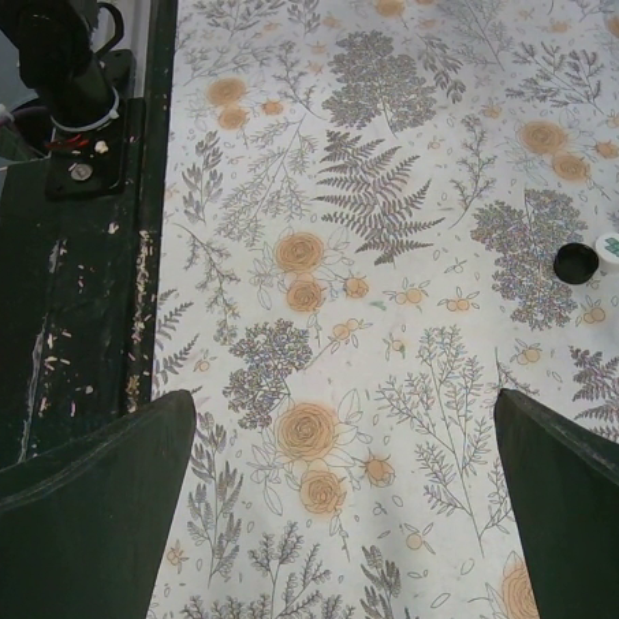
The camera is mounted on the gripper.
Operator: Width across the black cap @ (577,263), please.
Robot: 31 mm.
